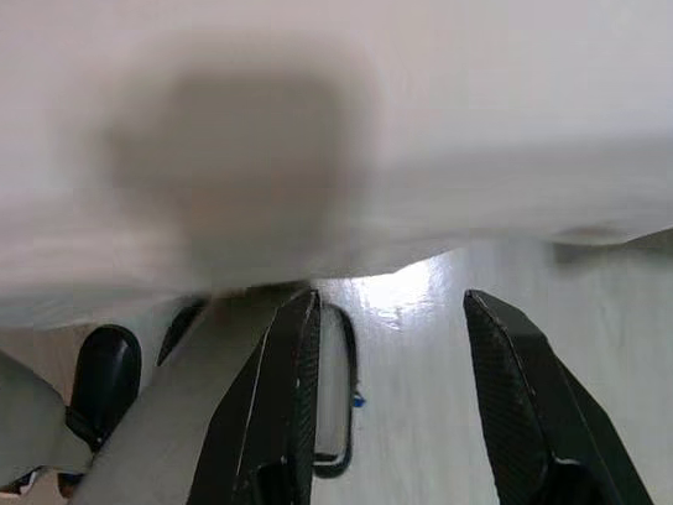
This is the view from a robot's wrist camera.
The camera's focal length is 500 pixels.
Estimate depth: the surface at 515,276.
approximately 610 mm
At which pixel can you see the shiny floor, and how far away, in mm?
449,284, 615 mm
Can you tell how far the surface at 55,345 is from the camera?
approximately 657 mm
